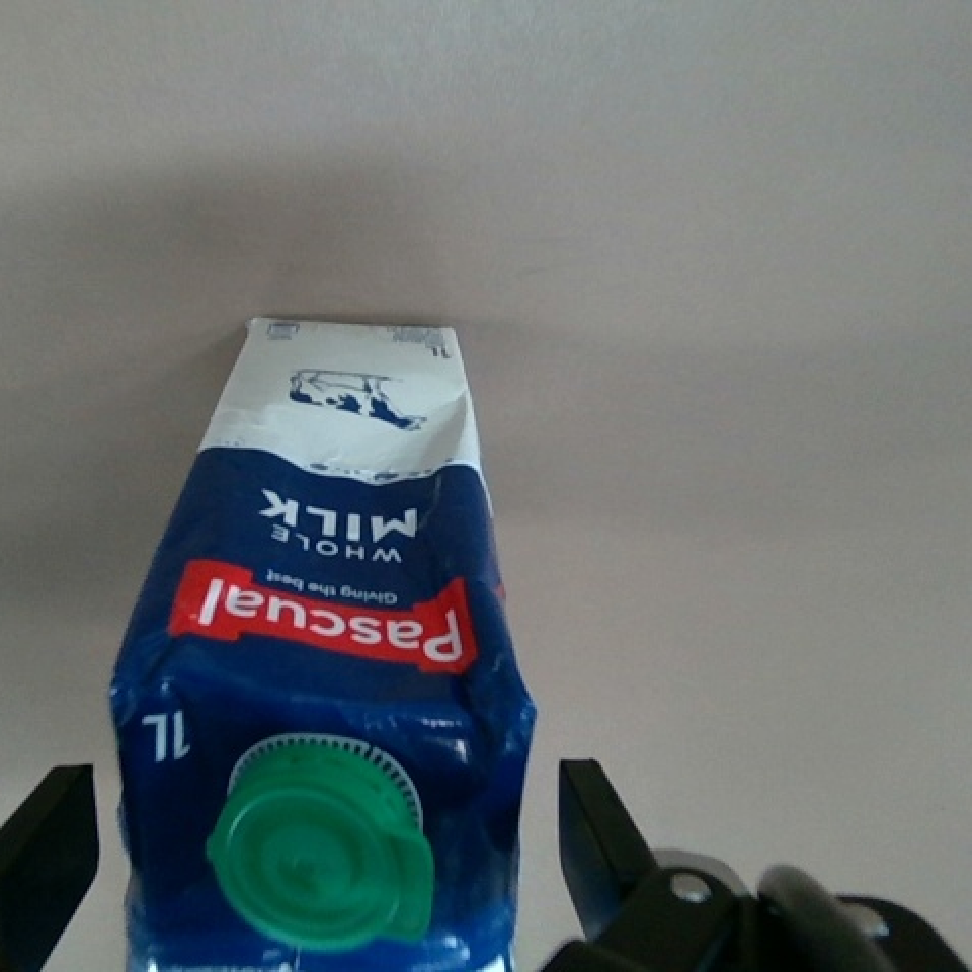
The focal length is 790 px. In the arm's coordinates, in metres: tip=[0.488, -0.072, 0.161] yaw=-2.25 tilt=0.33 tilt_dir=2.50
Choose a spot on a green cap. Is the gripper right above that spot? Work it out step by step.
Green cap: pixel (318, 849)
Spot straight below the gripper: (342, 462)
Gap right in the picture ~ 0.001 m
Gap up in the picture ~ 0.024 m (measured in the arm's xy plane; from this camera angle, the point appears below the landing spot)
Picture right, in the arm's axes = (cos(yaw), sin(yaw)) = (cos(-2.25), sin(-2.25)) = (-0.628, -0.778)
Picture up, in the arm's axes = (-sin(yaw), cos(yaw)) = (0.778, -0.628)
Move = gap right * picture right + gap up * picture up = 0.001 * (-0.628, -0.778) + 0.024 * (0.778, -0.628) = (0.018, -0.016) m
Target = tip + move = (0.488, -0.072) + (0.018, -0.016) = (0.506, -0.088) m
Length of the move = sqrt(0.018**2 + (-0.016)**2) = 0.024 m
Lined up (within 0.02 m)? 0.024 >= 0.02, so no
